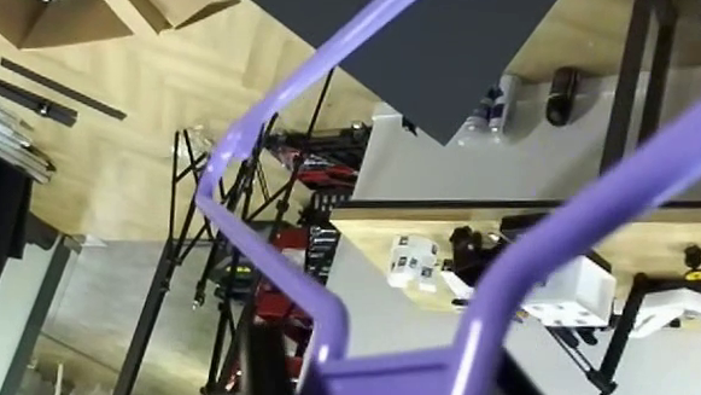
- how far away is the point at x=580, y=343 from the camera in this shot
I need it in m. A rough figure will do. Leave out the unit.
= 1.92
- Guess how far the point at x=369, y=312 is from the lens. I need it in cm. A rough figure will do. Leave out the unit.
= 261
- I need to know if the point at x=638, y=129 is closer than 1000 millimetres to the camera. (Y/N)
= N
